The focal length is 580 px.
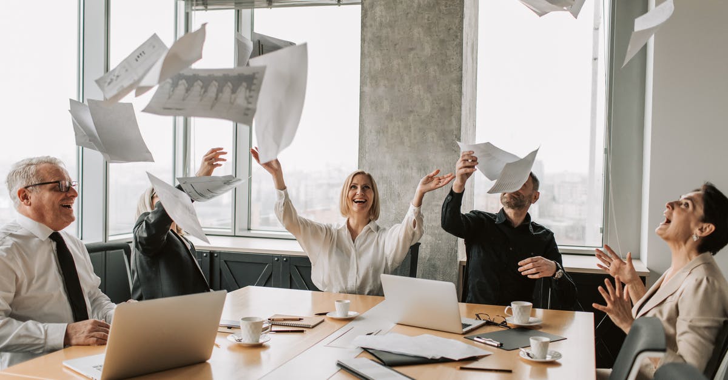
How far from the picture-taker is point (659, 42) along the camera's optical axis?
3.53 m

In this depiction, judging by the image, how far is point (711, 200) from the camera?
2133 mm

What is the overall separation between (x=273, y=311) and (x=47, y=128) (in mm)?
2063

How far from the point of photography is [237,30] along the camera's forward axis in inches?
192

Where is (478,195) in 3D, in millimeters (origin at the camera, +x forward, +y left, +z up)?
(4309, -847, -40)

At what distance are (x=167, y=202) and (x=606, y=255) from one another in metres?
1.93

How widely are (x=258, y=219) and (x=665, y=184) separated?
307cm

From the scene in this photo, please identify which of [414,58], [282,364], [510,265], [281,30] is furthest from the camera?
[281,30]

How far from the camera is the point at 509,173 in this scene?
6.79 feet

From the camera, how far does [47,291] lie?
2234 mm

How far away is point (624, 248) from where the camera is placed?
13.3 ft

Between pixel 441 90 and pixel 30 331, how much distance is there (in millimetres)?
2676

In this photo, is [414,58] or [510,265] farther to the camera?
[414,58]

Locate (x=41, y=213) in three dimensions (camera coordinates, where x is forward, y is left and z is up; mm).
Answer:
(2289, 1263, -90)

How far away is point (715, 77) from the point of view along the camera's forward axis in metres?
3.48

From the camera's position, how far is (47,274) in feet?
7.39

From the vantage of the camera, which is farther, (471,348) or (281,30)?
(281,30)

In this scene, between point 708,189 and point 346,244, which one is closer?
point 708,189

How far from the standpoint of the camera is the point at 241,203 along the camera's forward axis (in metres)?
4.95

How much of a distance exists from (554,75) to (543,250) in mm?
1639

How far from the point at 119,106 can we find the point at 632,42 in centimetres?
119

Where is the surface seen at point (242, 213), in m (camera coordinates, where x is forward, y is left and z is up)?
(4.96, 1.03, -0.20)

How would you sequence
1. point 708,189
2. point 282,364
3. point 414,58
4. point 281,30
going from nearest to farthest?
point 282,364, point 708,189, point 414,58, point 281,30
